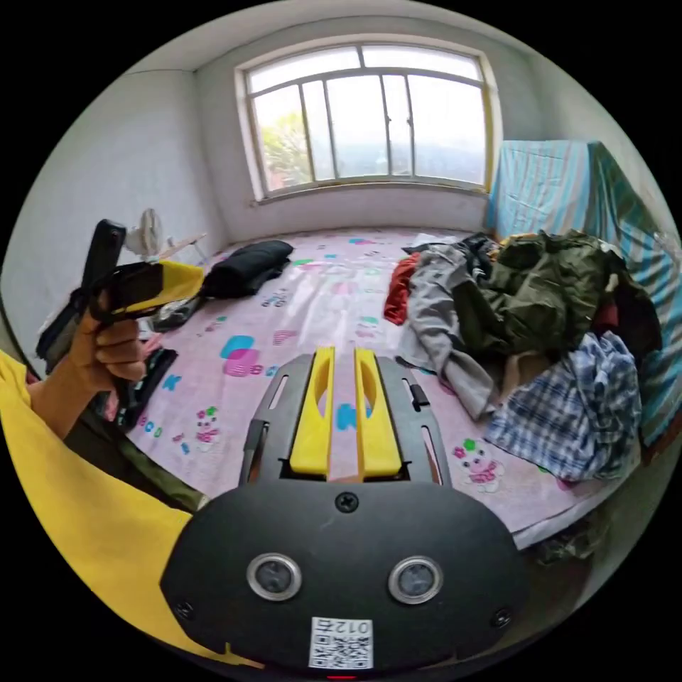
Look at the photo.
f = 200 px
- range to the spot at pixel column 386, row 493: 4.5 cm
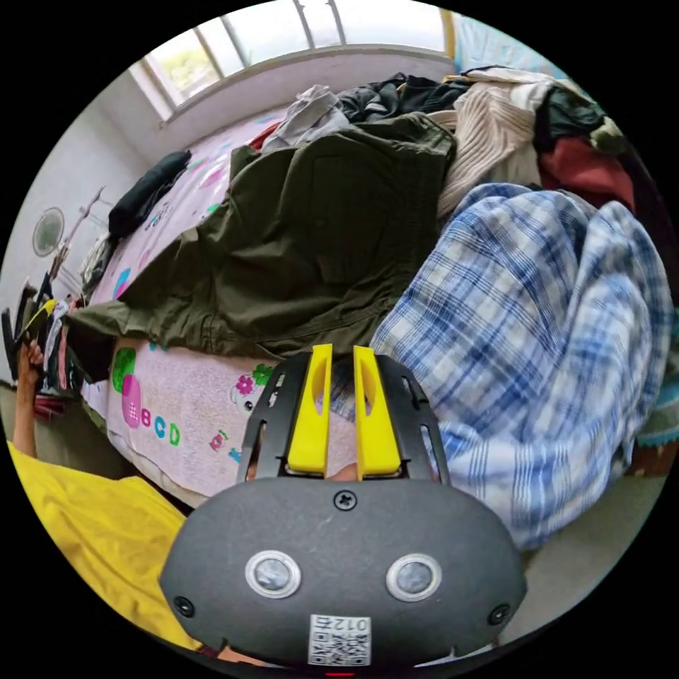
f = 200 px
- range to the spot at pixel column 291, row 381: 8.8 cm
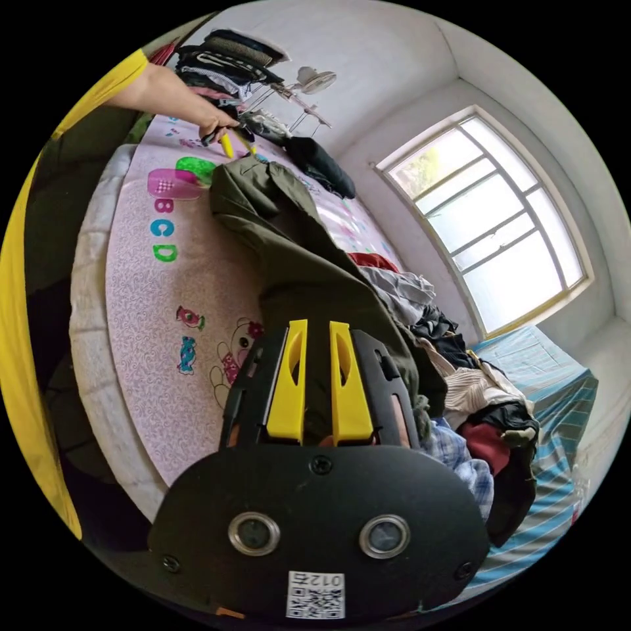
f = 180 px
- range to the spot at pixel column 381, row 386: 7.3 cm
